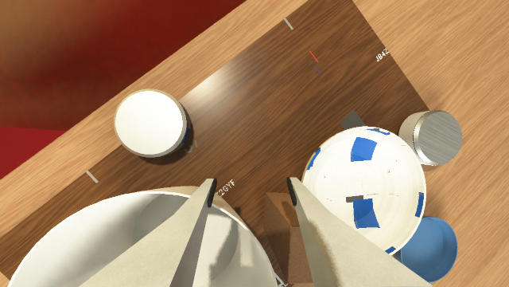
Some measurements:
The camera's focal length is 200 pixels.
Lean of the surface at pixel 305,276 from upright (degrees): 90
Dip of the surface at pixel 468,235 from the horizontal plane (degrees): 0
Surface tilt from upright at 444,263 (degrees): 11
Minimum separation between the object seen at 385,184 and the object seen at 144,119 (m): 0.16
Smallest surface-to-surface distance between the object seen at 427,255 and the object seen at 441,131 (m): 0.08
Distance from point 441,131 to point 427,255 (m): 0.21
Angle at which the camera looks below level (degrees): 82
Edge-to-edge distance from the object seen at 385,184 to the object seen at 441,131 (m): 0.02
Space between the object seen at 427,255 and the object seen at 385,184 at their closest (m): 0.02
